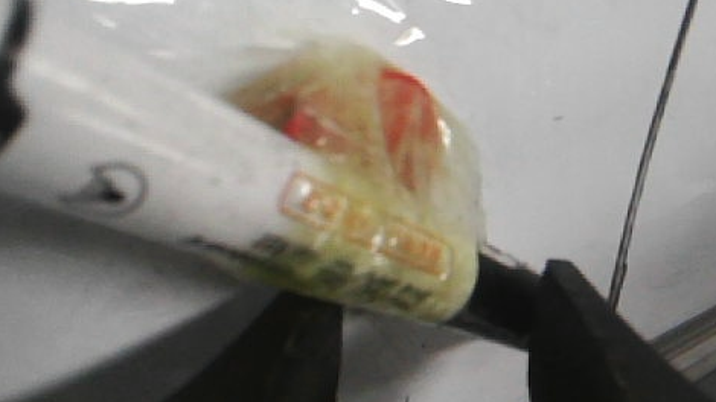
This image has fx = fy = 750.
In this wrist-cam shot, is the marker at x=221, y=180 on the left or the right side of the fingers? left
